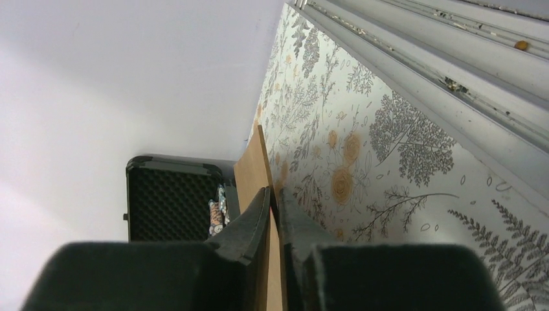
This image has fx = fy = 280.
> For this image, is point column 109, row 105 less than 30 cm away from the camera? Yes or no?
no
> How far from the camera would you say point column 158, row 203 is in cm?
67.6
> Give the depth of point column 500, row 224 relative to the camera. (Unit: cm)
15.1
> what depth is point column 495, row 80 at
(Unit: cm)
19.6
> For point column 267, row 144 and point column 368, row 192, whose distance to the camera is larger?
point column 267, row 144
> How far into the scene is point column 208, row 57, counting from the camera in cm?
54.2
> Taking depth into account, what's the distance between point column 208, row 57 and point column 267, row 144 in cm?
20.6
